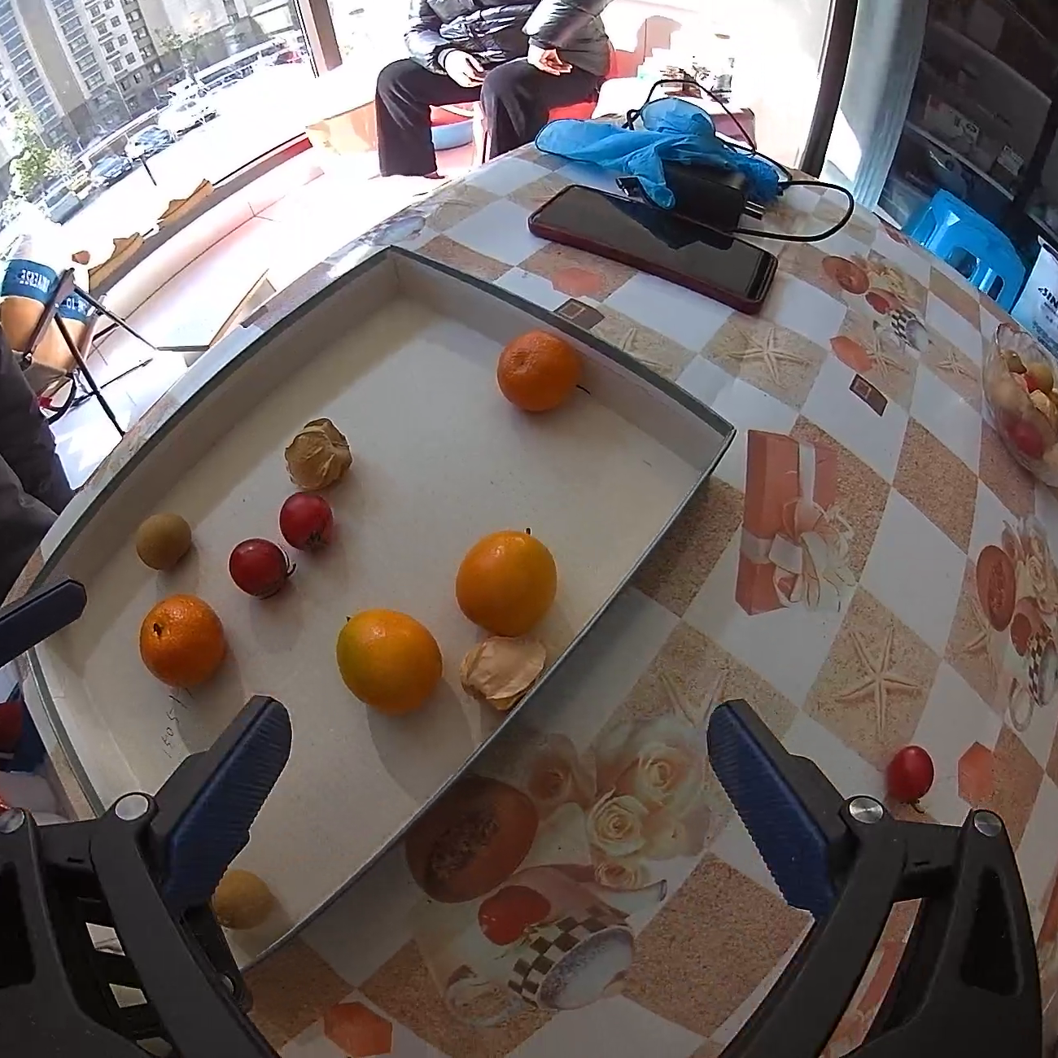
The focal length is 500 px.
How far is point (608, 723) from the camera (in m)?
0.172
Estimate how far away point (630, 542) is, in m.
0.196
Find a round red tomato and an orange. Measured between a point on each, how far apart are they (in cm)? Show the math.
Round red tomato: pixel (308, 516), depth: about 18.9 cm
Orange: pixel (506, 582), depth: about 16.2 cm
Difference in the image plane: about 8.2 cm
Depth difference = 18.9 - 16.2 = 2.7 cm
Total distance = sqrt(difference in the image plane^2 + depth difference^2) = sqrt(8.2^2 + 2.7^2) = 8.6 cm
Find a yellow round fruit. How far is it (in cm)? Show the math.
Position in the image: (389, 659)
Edges: (341, 629), (433, 690)
Apparent size = sqrt((433 - 341)^2 + (690 - 629)^2) = 110 px
True size: about 3.7 cm
Distance = focal length * true size / apparent size = 500 * 3.7 / 110 = 16.8 cm
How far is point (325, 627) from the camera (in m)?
0.191
